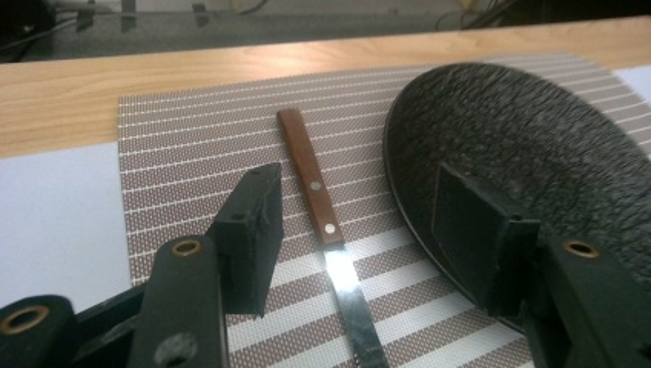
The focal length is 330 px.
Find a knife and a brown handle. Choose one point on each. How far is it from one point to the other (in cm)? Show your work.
Knife: pixel (353, 307), depth ≈ 17.5 cm
Brown handle: pixel (290, 118), depth ≈ 22.2 cm
Difference across the image ≈ 11.5 cm
Depth difference = 22.2 - 17.5 = 4.7 cm
Straight-line distance = √(difference across the image² + depth difference²) = √(11.5² + 4.7²) = 12.4 cm
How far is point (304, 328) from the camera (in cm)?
16.7
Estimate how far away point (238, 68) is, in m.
0.28
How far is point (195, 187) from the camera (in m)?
0.20
